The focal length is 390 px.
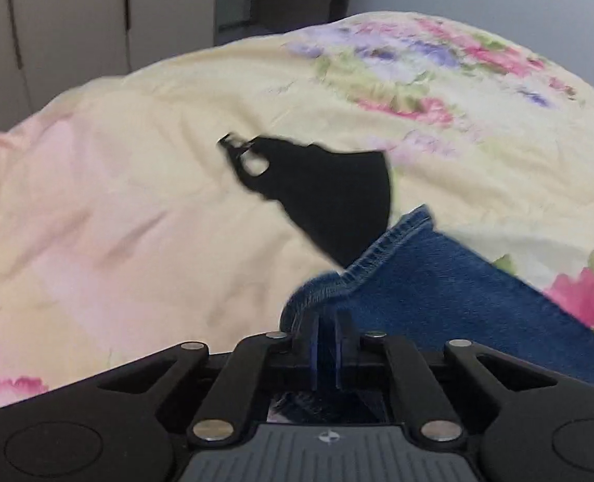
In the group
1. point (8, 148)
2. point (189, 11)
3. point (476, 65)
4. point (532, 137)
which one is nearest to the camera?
point (8, 148)

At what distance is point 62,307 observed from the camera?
0.20 meters

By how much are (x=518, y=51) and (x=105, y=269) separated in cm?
94.3

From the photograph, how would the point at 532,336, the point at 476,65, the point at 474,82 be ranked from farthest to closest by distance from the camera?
the point at 476,65 > the point at 474,82 > the point at 532,336

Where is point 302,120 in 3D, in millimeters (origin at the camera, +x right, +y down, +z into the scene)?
(4, -115, 362)

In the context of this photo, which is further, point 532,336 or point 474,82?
point 474,82

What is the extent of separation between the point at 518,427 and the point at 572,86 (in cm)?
88.5

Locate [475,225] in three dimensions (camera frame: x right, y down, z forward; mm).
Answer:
(148, -12, 300)

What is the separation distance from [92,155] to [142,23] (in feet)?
4.24

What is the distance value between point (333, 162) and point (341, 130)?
0.05 m

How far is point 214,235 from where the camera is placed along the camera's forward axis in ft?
0.84

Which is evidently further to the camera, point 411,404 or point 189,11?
point 189,11

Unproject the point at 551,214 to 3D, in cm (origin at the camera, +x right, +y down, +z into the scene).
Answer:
(24.6, -2.4, 31.9)

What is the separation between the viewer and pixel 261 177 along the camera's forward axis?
30.5 centimetres

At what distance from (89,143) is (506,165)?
0.40 m

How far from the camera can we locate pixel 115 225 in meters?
0.24

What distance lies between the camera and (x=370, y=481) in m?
0.05

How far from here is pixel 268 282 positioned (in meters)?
0.24

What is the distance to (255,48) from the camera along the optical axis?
0.46m

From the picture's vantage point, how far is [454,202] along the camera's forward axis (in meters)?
0.32

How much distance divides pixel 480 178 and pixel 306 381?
1.015 ft

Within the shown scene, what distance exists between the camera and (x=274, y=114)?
36.1 cm

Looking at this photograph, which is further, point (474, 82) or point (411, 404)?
point (474, 82)
